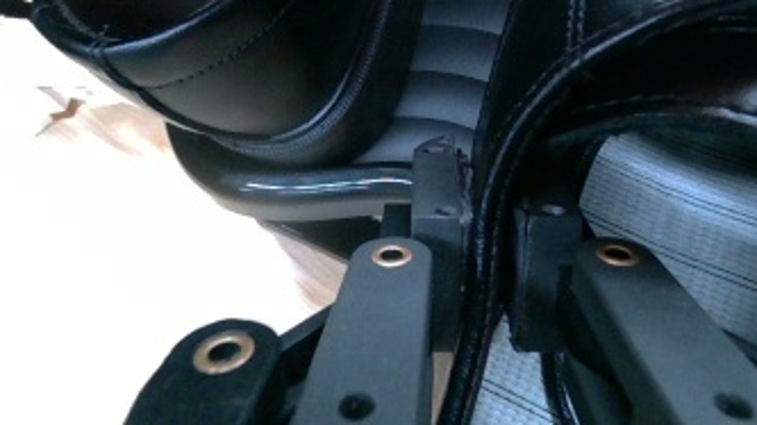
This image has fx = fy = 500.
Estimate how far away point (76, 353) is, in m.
0.269
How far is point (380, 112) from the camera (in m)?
0.185
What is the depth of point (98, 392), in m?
0.257
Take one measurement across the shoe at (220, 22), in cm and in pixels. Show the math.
Real size ≈ 11.3 cm
Opposite edges: (35, 22), (414, 22)
Size in the image = 414 - 35 = 379 px
